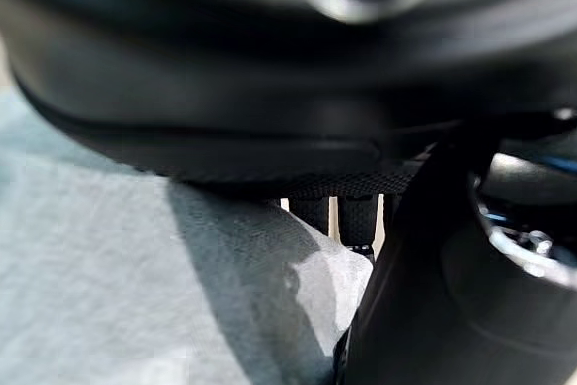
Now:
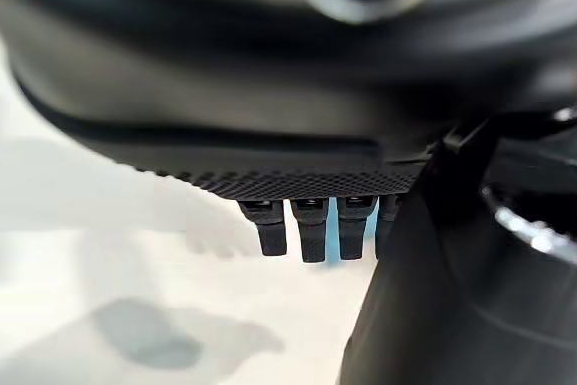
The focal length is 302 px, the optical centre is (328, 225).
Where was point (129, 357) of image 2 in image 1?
hidden
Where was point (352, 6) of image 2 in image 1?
moved
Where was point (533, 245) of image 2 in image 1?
moved
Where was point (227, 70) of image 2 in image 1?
on the gripper
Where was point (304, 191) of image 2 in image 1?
on the gripper
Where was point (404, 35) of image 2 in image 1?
on the gripper
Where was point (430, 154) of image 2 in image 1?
on the gripper
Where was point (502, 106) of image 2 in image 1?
on the gripper
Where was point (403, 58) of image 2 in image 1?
on the gripper
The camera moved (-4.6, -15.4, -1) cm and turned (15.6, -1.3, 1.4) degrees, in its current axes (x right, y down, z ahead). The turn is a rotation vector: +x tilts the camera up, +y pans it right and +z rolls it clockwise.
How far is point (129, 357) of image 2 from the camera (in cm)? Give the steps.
Match in image 1: hidden, so can't triangulate
Depth by eye ≈ 20.1 cm
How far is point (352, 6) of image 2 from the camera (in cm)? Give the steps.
Match in image 1: it moved, so can't triangulate
Depth by eye ≈ 4.4 cm
